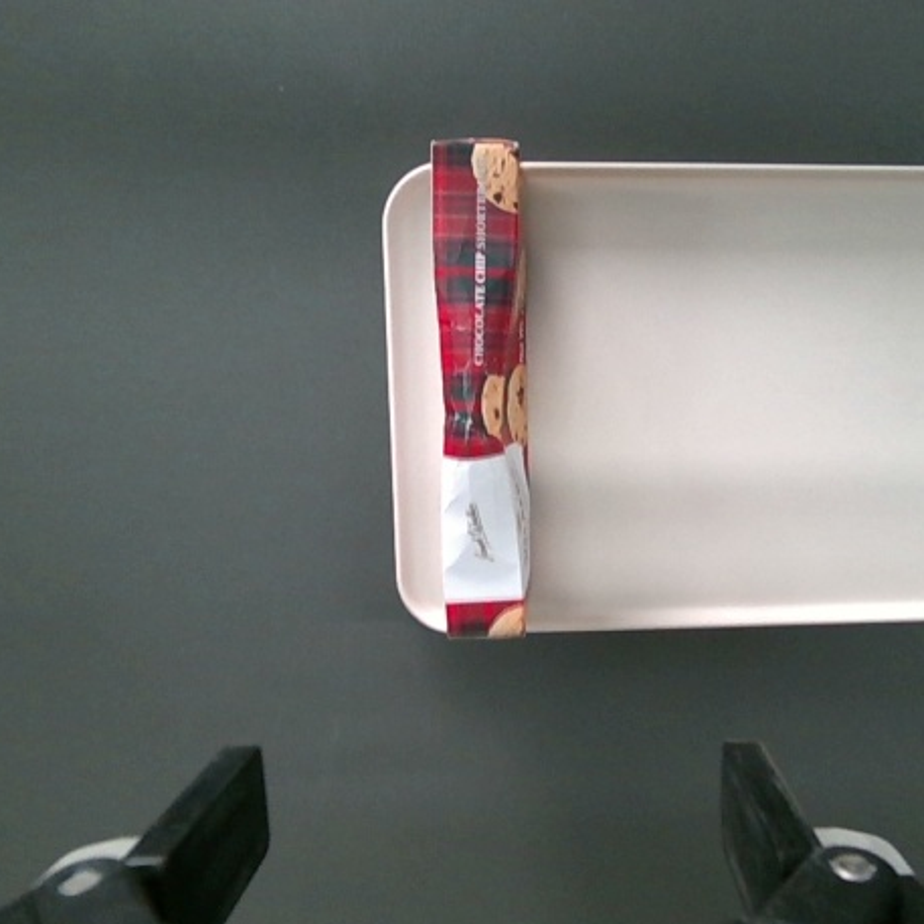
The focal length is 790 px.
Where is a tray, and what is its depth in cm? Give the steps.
Location: (785, 354)
Edge pixels: (787, 166), (787, 623)
Span in pixels = 623 − 166 = 457 px
Real span ≈ 25.2 cm
Distance from the camera = focal length × real span ÷ span in pixels = 790 × 25.2 ÷ 457 = 43.6 cm
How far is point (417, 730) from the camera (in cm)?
45.7
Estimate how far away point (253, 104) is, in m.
0.394
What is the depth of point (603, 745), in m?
0.466
